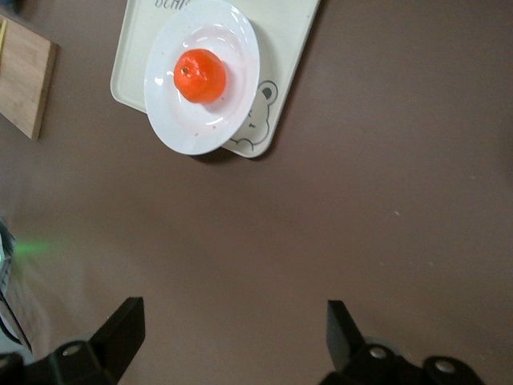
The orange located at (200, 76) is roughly 2.9 inches across.
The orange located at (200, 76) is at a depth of 16.9 inches.
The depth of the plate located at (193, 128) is 19.3 inches.
